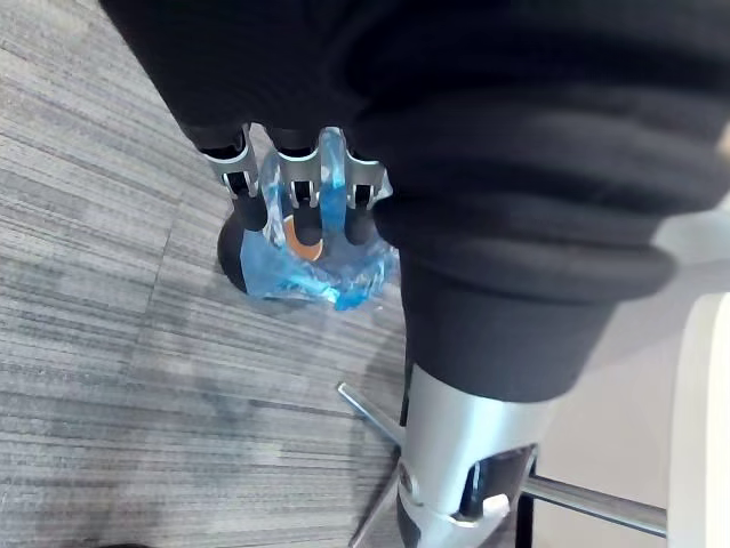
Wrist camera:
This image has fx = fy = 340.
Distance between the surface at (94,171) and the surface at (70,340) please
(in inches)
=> 9.2 inches
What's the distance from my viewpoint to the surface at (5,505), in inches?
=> 15.7 inches
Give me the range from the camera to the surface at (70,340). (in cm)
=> 46.2 centimetres
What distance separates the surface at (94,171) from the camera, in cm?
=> 50.3 centimetres
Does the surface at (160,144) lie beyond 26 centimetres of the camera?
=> yes
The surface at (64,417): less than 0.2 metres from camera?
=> no
